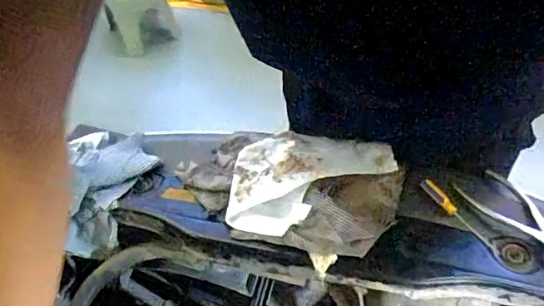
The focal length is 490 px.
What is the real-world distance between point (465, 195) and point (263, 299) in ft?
1.013

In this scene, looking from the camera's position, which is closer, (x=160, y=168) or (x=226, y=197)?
(x=226, y=197)

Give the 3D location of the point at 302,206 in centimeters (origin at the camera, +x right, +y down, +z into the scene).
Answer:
(3.7, 6.6, 59.8)

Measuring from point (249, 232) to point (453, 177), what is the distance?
11.94 inches

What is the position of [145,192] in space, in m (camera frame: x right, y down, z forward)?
(-0.173, 0.054, 0.662)

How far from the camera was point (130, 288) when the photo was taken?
70.1 cm

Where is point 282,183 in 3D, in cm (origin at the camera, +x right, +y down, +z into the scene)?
(1.3, 3.9, 61.9)

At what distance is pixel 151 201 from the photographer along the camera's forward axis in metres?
0.646

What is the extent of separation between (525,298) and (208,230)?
14.74 inches

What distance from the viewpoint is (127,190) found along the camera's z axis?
662mm

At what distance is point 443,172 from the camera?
0.678 metres

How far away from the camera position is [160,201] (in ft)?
2.111

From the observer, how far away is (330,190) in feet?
1.978

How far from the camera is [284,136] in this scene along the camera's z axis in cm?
68.4

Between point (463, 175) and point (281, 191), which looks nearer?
point (281, 191)

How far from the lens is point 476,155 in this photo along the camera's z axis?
2.175ft

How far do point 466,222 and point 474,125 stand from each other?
0.427ft

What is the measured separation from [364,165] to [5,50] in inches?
18.92

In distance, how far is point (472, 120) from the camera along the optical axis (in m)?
0.646

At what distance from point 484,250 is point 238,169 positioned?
0.327 m
